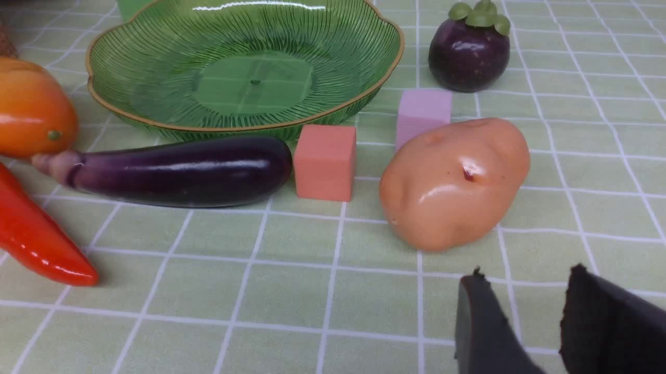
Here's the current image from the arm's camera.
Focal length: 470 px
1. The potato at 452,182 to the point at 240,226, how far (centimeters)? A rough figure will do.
13
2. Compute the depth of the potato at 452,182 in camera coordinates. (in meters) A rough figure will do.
0.23
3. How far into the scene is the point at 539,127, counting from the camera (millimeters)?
347
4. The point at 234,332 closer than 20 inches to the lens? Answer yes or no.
yes
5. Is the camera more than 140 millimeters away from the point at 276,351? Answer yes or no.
yes
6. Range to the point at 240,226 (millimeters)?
283
